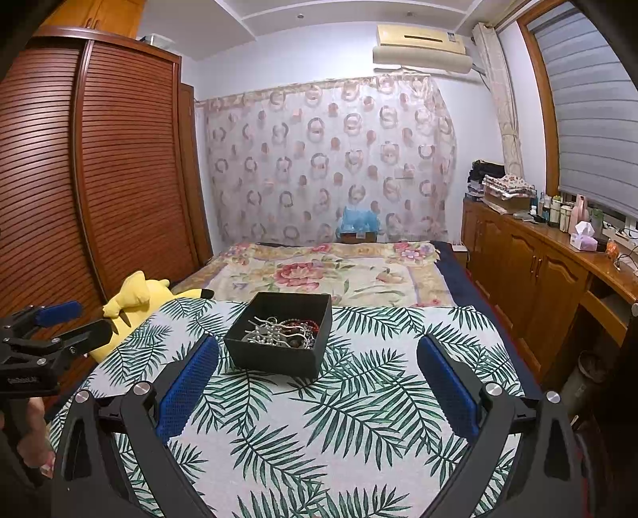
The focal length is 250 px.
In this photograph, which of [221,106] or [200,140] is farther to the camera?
[200,140]

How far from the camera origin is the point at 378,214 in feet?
6.97

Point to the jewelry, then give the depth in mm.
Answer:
(285, 333), 369 mm

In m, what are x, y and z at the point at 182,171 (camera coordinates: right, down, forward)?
(-0.820, -0.595, 1.249)

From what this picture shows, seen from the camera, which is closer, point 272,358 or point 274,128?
point 272,358

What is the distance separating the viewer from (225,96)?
1.85 meters

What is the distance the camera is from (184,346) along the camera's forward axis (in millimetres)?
374

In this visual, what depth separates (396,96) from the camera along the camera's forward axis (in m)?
1.67

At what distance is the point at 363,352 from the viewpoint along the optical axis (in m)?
0.34

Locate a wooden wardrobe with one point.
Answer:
[99,179]

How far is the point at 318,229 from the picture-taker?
2262 mm

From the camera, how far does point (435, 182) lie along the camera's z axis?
6.192 feet

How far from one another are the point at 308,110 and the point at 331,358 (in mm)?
2144

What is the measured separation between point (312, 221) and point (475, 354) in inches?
80.48

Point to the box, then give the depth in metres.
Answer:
(275,356), 0.298 metres

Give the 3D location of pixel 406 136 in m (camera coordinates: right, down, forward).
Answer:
(0.760, -1.142, 1.794)

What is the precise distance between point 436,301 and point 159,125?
1.65 m

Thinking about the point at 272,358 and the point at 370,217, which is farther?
the point at 370,217

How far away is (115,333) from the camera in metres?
0.55

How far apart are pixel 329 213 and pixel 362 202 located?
0.31m
